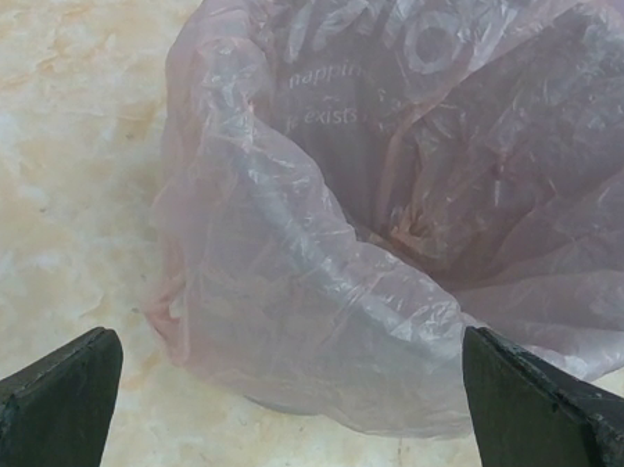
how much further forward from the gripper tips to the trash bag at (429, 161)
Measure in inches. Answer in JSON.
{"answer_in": 10}
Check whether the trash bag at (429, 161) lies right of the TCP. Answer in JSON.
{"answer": true}
